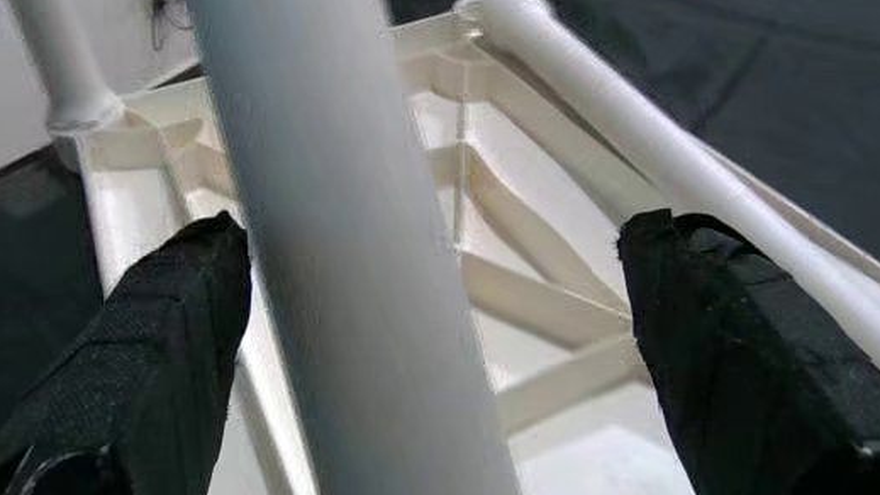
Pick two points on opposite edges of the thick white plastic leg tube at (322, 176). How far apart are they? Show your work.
True span ~ 2.9 cm
Edge pixels: (243, 198), (421, 149)
Apparent span = sqrt((421 - 243)**2 + (198 - 149)**2) = 185 px
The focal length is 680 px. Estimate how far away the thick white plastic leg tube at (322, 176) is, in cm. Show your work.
Depth = focal length * true span / apparent span = 680 * 2.9 / 185 = 10.7 cm
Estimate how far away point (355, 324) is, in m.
0.099
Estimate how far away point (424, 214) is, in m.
0.104
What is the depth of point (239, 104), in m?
0.102
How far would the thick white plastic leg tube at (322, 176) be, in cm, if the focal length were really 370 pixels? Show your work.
Depth = focal length * true span / apparent span = 370 * 2.9 / 185 = 5.8 cm
